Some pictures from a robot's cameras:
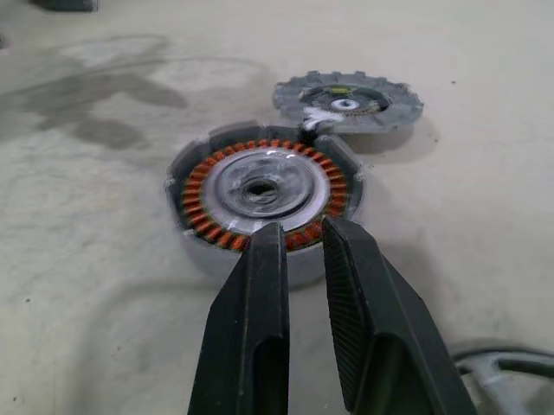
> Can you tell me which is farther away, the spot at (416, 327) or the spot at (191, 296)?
spot at (191, 296)
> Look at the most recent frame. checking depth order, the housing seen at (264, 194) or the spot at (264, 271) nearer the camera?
spot at (264, 271)
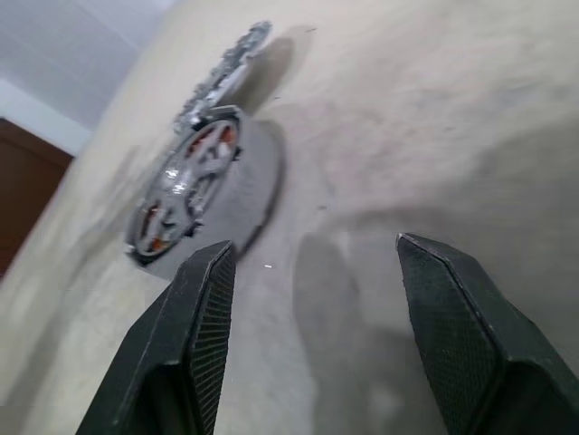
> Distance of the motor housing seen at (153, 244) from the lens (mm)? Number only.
179
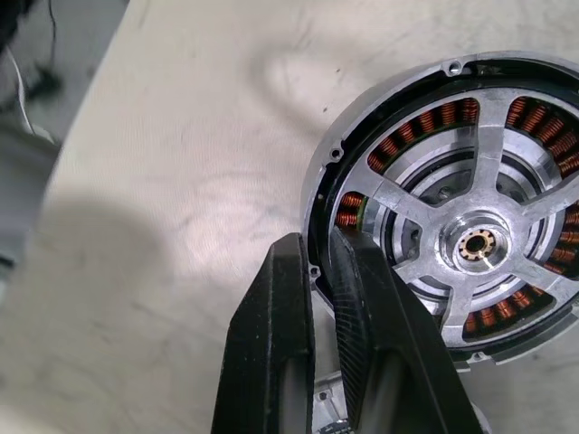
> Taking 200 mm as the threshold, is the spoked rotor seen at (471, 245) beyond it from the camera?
No.
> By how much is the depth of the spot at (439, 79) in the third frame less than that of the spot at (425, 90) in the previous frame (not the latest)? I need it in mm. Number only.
34
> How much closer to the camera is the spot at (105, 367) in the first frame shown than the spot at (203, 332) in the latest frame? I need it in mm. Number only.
26
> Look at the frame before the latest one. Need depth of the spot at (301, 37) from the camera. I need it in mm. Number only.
231
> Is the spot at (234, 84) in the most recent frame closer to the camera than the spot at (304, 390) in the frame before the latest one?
No.
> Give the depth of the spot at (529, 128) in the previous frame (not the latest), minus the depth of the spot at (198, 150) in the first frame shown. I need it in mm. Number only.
-84
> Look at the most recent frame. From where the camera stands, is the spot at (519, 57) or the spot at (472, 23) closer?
spot at (519, 57)
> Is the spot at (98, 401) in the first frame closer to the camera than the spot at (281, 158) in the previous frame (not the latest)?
Yes.
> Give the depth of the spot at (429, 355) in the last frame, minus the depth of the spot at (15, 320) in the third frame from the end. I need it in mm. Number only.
-85
